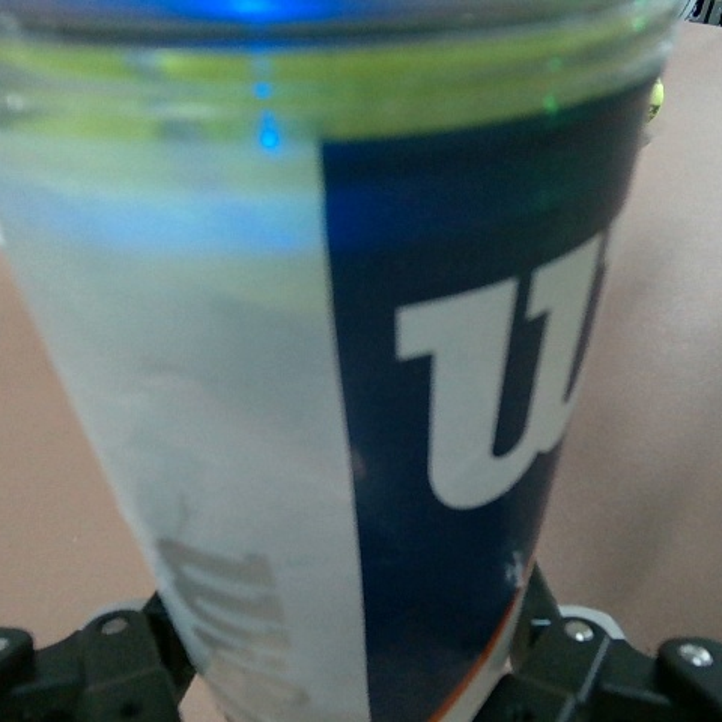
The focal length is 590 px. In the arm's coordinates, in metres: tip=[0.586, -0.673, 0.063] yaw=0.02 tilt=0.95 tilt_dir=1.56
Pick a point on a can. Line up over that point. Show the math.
Can: at (300, 232)
Going straight down, the gripper lands at: (366, 676)
Error right in the image ~ -0.004 m
Error up in the image ~ -0.033 m (measured in the arm's xy plane; from this camera angle, the point appears above the landing spot)
Image right, in the arm's axes = (cos(yaw), sin(yaw)) = (cos(0.02), sin(0.02)) = (1.000, 0.020)
Image up, in the arm's axes = (-sin(yaw), cos(yaw)) = (-0.020, 1.000)
Move = error right * image right + error up * image up = -0.004 * (1.000, 0.020) + (-0.033) * (-0.020, 1.000) = (-0.003, -0.033) m
Goal = tip + move = (0.586, -0.673) + (-0.003, -0.033) = (0.583, -0.706) m
Distance to move = sqrt((-0.003)**2 + (-0.033)**2) = 0.033 m
Already lined up (within 0.02 m)? 0.033 >= 0.02, so no
